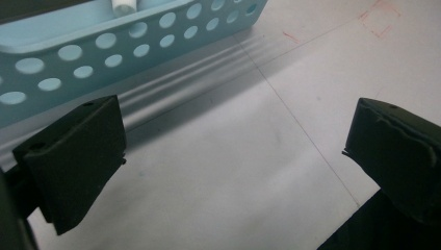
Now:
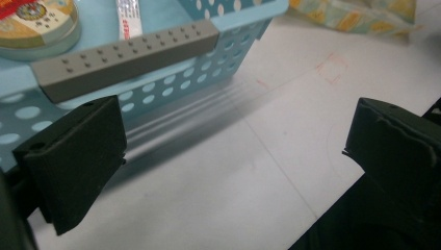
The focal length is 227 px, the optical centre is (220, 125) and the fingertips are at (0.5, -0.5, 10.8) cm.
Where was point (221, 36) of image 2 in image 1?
out of view
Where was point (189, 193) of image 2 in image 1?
[197, 172]
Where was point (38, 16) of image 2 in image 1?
out of view
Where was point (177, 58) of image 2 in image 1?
out of view
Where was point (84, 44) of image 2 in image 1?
out of view
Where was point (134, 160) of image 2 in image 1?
[130, 129]
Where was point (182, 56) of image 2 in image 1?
out of view
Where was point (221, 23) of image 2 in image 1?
out of view
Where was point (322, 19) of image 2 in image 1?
out of view
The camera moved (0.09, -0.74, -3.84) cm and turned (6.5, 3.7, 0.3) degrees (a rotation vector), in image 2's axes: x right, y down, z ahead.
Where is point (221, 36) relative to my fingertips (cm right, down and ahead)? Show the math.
Same point in image 1: out of view, so can't triangulate
Depth by eye ≈ 13.9 cm
Right of the camera = (x − centre x) × depth ÷ focal length = (221 − 220) × 13.9 ÷ 227 = 0.1 cm
Down from the camera = (y − centre y) × depth ÷ focal length = (36 − 125) × 13.9 ÷ 227 = -5.4 cm
Offset = (right, down, depth) − fingertips = (0.1, -5.4, 13.9) − (0.5, -0.5, 10.8) = (-0.4, -4.9, 3.1) cm
Would the fingertips close on that exact spot? no
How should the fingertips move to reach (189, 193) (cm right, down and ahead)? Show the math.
Same point in image 1: (197, 172)
Lens distortion: small
Corrected for the turn = (197, 172) rotated by (-6.5, -3.7, -0.3) degrees = (181, 200)
Shift in x = 181 − 189 = -8 px, too small to triangulate
Depth by eye ≈ 15.8 cm
Right of the camera = (x − centre x) × depth ÷ focal length = (189 − 220) × 15.8 ÷ 227 = -2.2 cm
Down from the camera = (y − centre y) × depth ÷ focal length = (193 − 125) × 15.8 ÷ 227 = 4.7 cm
Offset = (right, down, depth) − fingertips = (-2.2, 4.7, 15.8) − (0.5, -0.5, 10.8) = (-2.7, 5.2, 5.0) cm
Would the fingertips close on that exact spot? no
